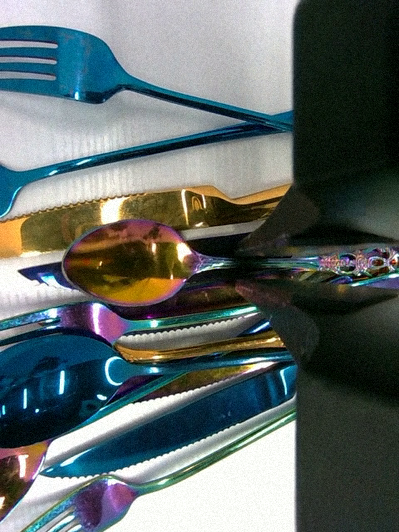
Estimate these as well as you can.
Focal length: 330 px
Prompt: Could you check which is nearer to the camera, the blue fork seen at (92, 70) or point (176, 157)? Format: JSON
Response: {"result": "blue fork seen at (92, 70)"}

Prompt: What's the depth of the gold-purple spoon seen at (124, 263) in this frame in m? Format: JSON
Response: {"result_m": 0.121}

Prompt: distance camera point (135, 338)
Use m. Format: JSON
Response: {"result_m": 0.140}

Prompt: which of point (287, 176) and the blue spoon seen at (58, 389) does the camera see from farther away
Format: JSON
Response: {"result": "point (287, 176)"}

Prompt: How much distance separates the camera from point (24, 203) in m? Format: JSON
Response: {"result_m": 0.125}

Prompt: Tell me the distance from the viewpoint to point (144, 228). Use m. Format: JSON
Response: {"result_m": 0.124}

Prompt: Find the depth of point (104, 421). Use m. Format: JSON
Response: {"result_m": 0.139}

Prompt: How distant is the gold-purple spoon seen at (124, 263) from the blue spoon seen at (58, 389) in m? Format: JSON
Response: {"result_m": 0.049}

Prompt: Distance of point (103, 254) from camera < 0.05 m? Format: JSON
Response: {"result": false}

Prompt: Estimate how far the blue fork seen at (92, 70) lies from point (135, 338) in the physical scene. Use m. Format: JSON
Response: {"result_m": 0.104}

